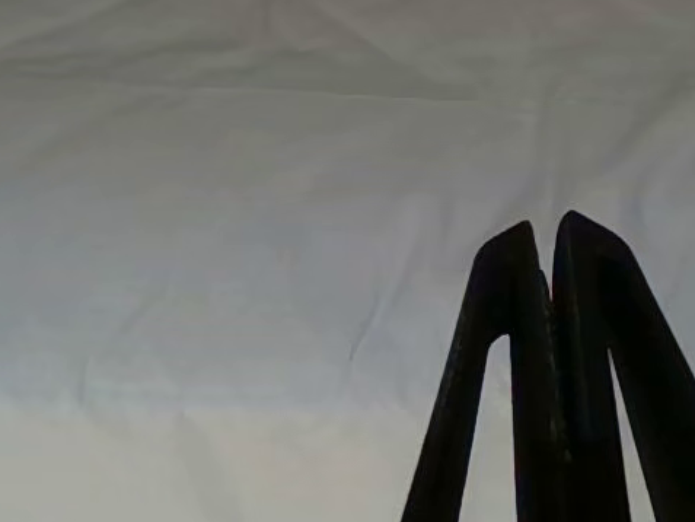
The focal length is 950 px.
How long would a straight line from the point at (410,126) to the white duvet at (111,121) be? Answer in millimetres.
~136 mm

I'm wondering how far the point at (315,178) is from the point at (424,317). Answer in millimetres.
It comes to 83 mm.

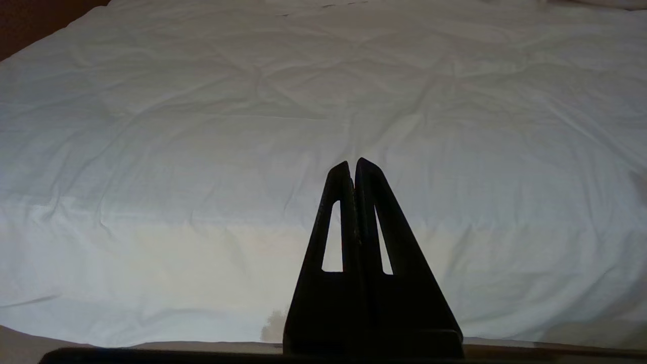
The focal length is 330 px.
How long would a straight line from the point at (520,233) to the bare white duvet at (202,152) be? Answer in millimetres.
~365 mm

I'm wondering how far the point at (141,184) is from the point at (182,83). Answer in millimetres.
It comes to 212 mm.

